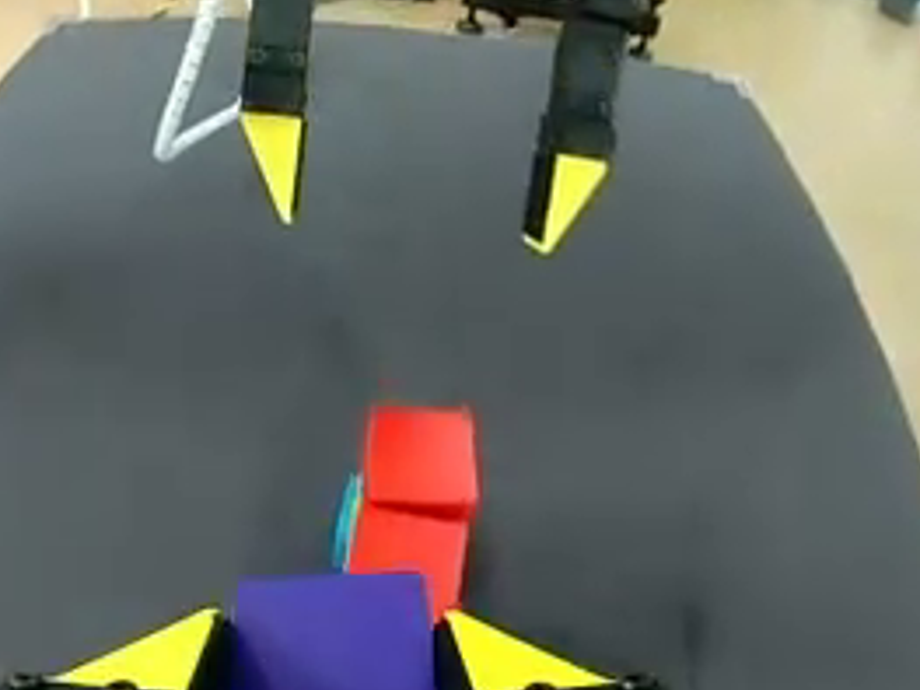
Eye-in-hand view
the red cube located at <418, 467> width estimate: 1.2 inches
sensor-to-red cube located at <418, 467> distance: 8.0 inches
